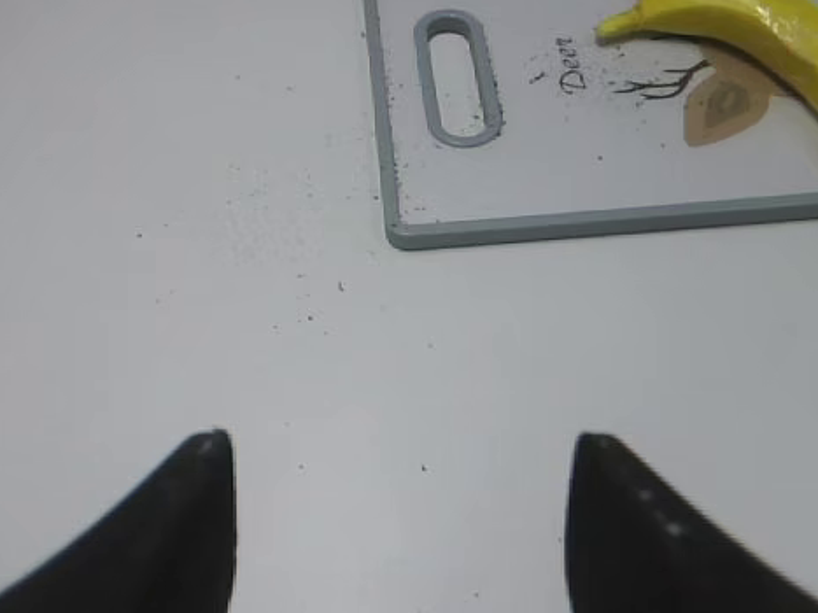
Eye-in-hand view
[INFO] claw tip to the banana distance (inches): 16.3
